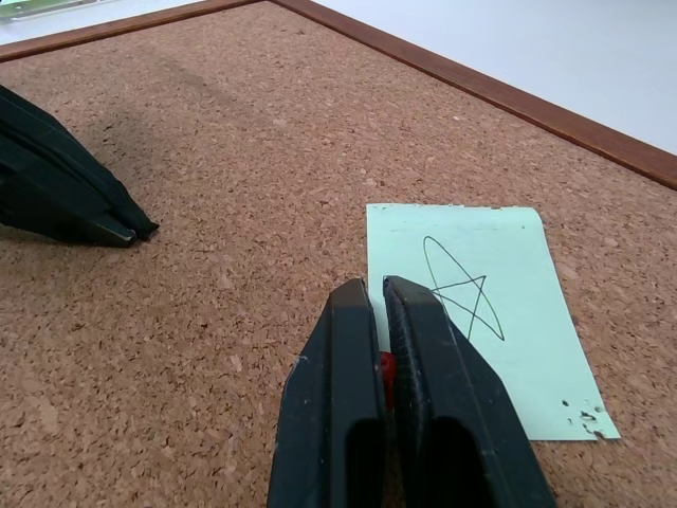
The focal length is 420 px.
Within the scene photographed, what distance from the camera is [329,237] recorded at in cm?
12.7

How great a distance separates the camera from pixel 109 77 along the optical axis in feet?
0.670

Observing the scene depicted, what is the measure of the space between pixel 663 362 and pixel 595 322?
1.6 centimetres

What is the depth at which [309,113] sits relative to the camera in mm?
178

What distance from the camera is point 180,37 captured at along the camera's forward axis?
0.240m

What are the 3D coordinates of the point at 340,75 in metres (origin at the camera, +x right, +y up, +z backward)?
(0.004, 0.086, -0.203)

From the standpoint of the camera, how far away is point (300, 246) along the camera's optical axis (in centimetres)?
12.5

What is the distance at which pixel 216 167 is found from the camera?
0.152 m

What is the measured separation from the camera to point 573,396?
0.303 ft

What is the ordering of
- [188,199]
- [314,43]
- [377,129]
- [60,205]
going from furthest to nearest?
[314,43] → [377,129] → [188,199] → [60,205]

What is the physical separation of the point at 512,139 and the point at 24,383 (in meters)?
0.175

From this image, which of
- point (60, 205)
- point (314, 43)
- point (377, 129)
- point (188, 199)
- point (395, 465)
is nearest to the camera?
point (395, 465)

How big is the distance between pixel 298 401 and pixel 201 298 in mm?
58

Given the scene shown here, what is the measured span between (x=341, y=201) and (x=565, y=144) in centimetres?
9.5

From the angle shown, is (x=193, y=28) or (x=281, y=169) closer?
(x=281, y=169)

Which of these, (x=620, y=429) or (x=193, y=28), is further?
(x=193, y=28)

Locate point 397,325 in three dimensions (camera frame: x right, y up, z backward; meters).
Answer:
(0.013, -0.015, -0.087)

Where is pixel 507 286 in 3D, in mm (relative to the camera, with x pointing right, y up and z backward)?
(47, -9, -112)

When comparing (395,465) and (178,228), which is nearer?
(395,465)

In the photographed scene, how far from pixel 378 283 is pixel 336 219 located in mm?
29

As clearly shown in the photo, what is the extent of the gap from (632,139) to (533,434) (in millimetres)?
134

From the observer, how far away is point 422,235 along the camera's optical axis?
126mm

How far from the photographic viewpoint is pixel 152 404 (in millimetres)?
92
